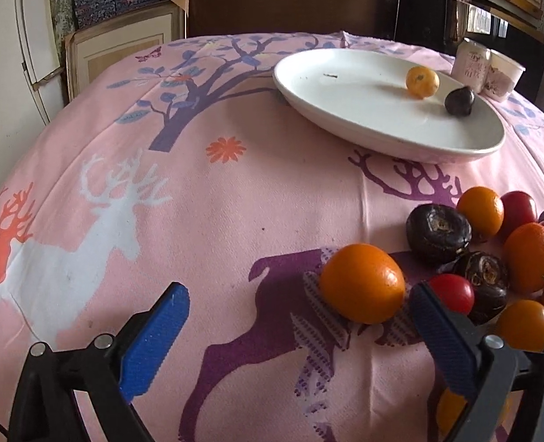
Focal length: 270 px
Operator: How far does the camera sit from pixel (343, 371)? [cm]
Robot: 10.8 centimetres.
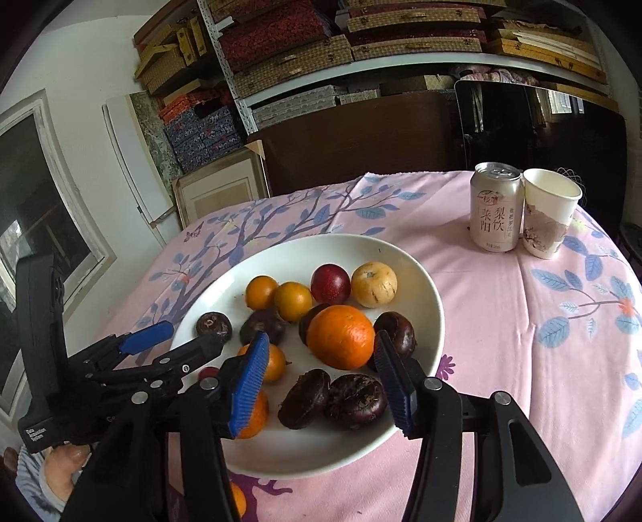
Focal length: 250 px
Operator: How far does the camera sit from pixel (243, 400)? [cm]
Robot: 7.3 centimetres.
